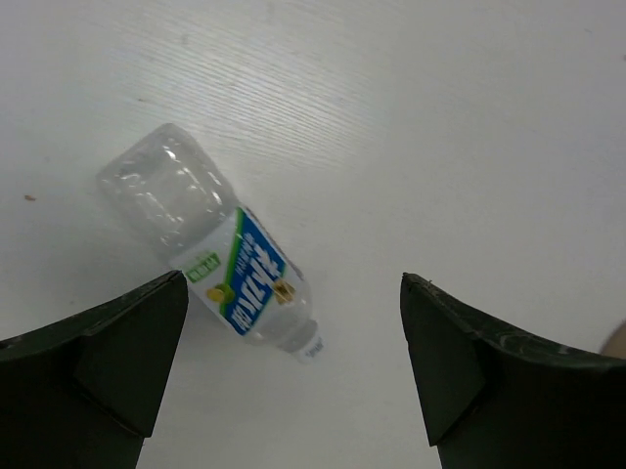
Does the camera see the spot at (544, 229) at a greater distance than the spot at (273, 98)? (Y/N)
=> Y
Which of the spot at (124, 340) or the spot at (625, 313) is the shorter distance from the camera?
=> Looks like the spot at (124, 340).
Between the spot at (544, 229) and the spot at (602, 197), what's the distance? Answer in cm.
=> Somewhere around 7.5 centimeters.
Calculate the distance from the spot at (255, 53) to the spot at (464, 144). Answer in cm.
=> They're about 19.3 centimeters apart.
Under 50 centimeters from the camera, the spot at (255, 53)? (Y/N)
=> Y
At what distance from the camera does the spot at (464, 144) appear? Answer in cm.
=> The camera is 33.8 centimeters from the spot at (464, 144).
